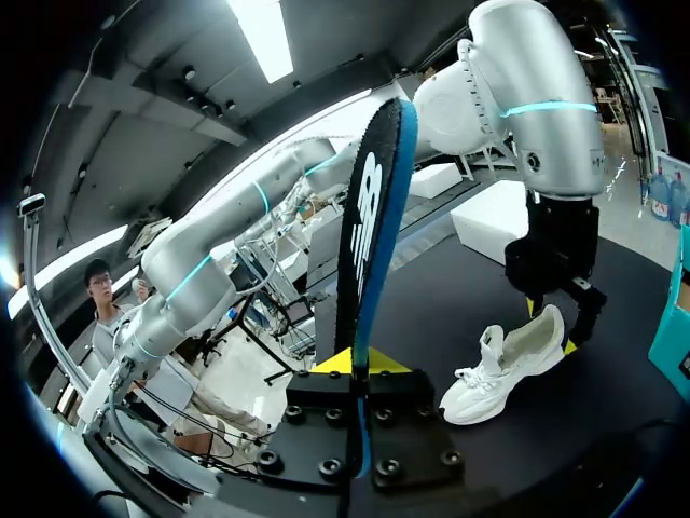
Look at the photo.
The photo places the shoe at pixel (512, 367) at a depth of 0.3 meters.
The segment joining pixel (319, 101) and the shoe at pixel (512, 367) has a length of 5.1 meters.
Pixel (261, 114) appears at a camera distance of 3.6 meters.
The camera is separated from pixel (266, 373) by 2.1 meters.
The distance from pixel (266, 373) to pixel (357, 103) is 5.0 meters.
